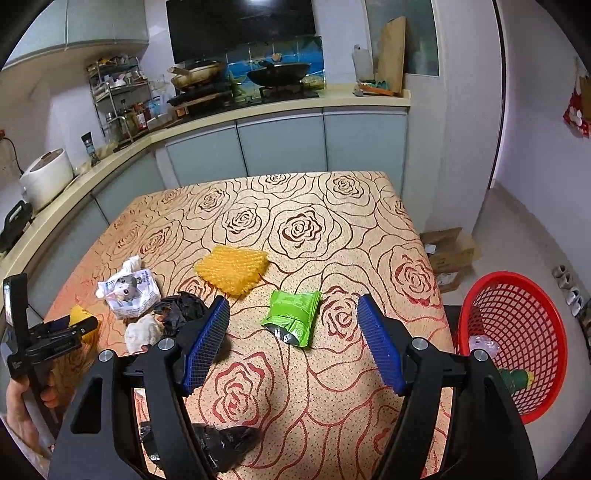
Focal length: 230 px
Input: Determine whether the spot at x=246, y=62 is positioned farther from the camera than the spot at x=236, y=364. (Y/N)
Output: Y
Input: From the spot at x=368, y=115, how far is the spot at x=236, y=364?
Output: 0.968m
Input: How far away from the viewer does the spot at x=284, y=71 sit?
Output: 0.817m
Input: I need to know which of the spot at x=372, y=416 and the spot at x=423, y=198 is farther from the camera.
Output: the spot at x=423, y=198
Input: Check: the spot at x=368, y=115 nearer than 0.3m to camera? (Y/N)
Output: N
